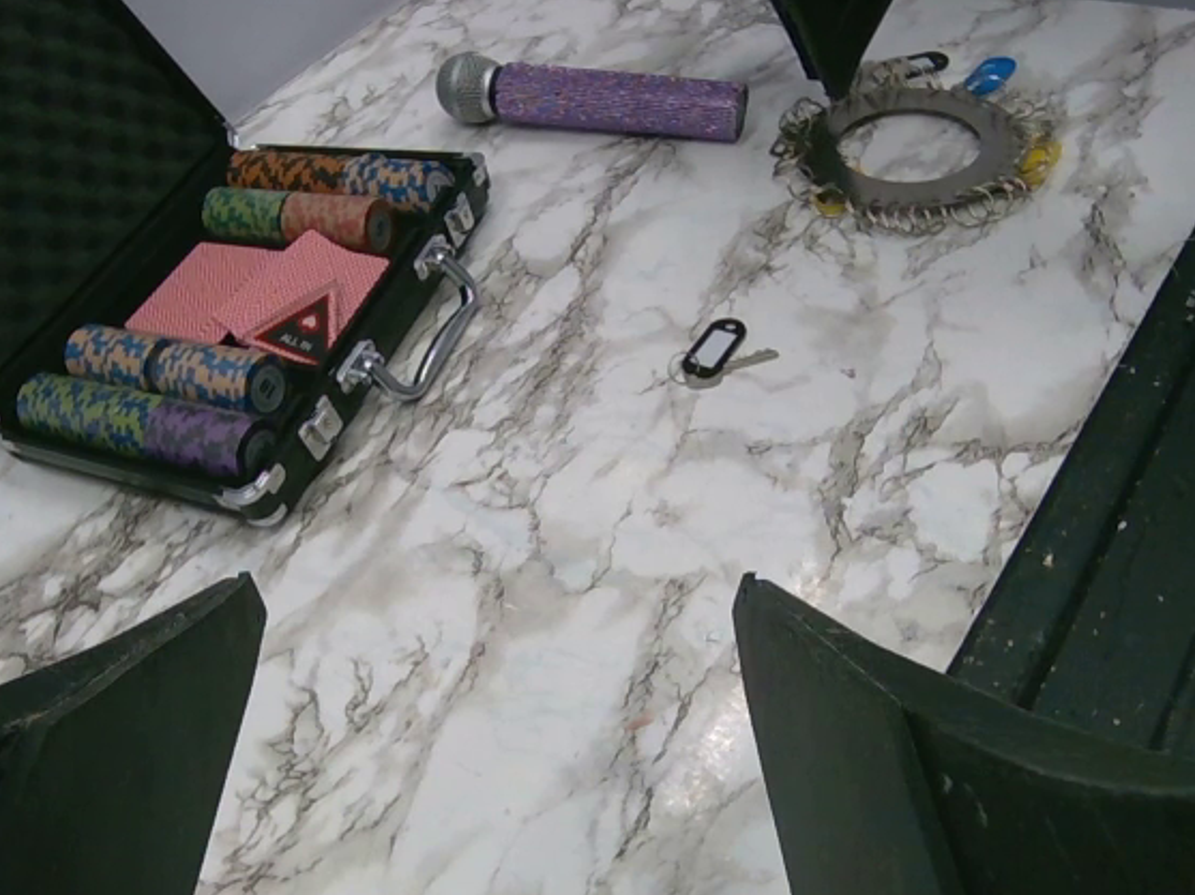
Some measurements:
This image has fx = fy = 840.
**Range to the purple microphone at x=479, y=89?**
Estimated at 62.7 centimetres.

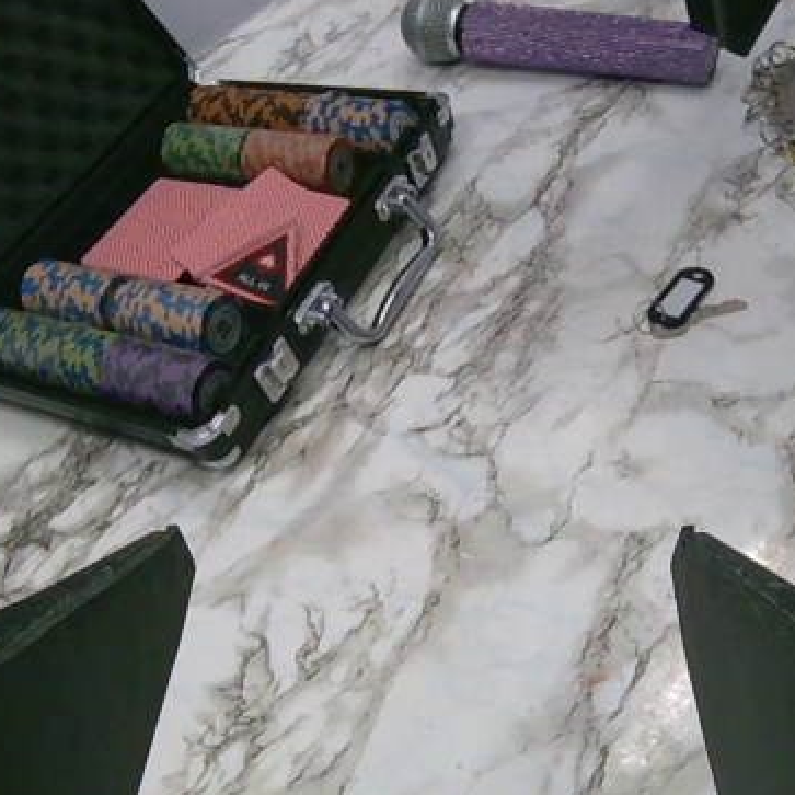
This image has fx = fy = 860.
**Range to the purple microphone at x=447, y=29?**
Estimated at 62.6 centimetres.

